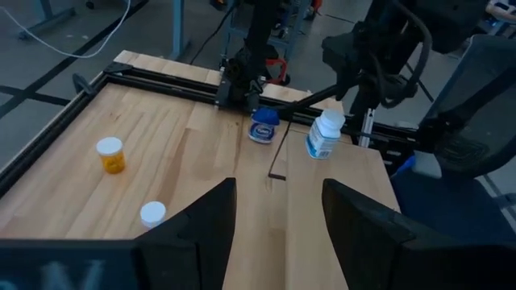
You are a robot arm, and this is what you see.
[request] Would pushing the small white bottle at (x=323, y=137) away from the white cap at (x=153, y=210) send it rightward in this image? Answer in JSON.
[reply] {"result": "yes"}
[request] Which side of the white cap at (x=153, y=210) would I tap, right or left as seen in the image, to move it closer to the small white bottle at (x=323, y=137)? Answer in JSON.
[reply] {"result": "left"}
